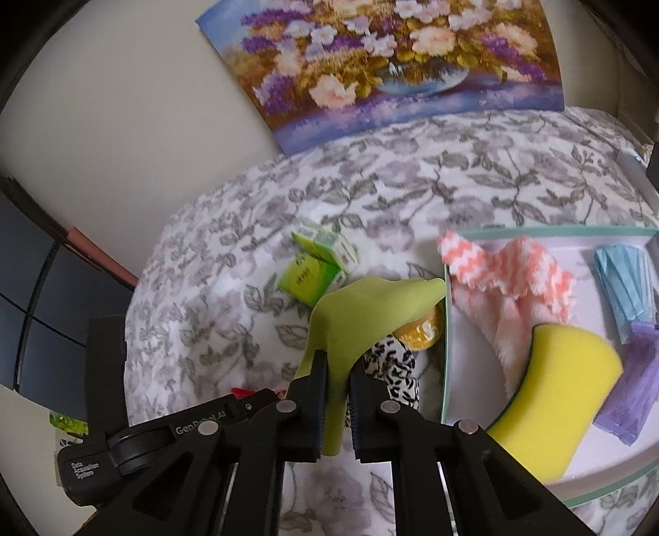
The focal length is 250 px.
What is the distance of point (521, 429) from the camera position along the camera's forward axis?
9.9 centimetres

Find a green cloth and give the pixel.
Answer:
(363,318)

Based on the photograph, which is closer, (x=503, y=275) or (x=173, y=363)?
(x=503, y=275)

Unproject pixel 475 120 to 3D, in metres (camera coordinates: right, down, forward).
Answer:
(0.237, -0.285, 0.303)

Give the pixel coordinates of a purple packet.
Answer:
(634, 388)

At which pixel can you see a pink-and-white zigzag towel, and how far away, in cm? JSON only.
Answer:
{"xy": [507, 280], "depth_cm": 15.8}

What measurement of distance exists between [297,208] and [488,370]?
332 mm

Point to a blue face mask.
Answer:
[622, 285]

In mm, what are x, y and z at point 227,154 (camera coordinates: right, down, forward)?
(-273, -348, 541)

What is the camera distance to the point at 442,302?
19.5cm

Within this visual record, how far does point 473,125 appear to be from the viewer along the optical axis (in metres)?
0.30

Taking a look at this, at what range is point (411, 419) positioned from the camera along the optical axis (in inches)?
2.59

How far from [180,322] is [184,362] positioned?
8.2cm

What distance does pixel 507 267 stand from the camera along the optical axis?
0.16 meters

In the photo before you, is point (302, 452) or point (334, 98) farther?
point (334, 98)

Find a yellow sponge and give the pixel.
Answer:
[556, 392]

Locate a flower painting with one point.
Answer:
(391,66)

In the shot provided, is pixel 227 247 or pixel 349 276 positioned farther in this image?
pixel 227 247

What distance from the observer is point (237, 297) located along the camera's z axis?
33.7 centimetres

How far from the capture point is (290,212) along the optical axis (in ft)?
1.23

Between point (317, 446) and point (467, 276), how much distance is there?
0.18 meters

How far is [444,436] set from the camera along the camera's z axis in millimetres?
62

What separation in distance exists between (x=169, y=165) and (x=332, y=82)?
21.04 inches
